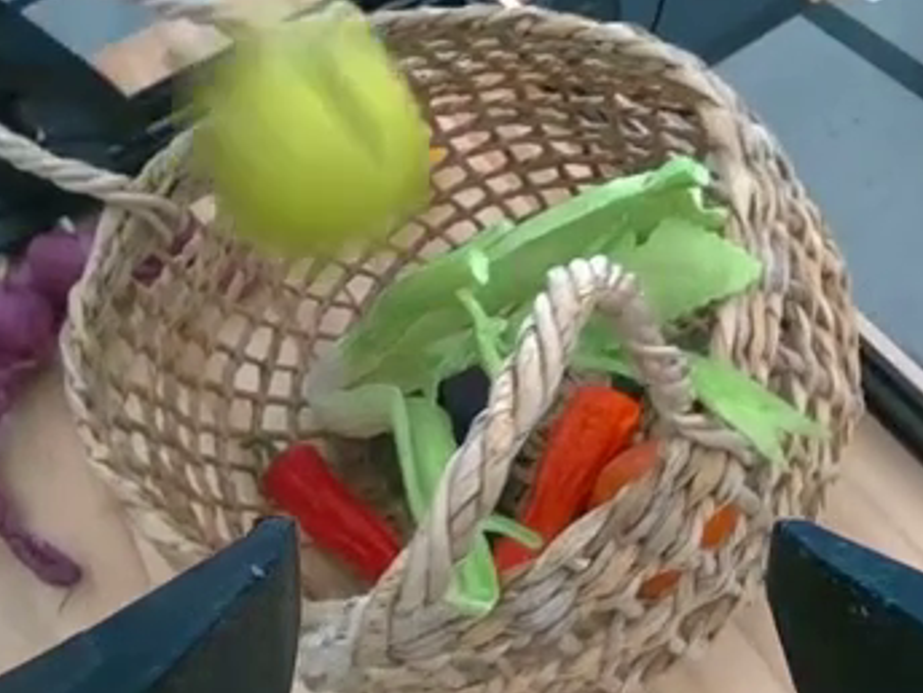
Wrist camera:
Tell me which is closer to the gripper: the orange carrot at x=594, y=428 or the red pepper at x=339, y=519.
The orange carrot.
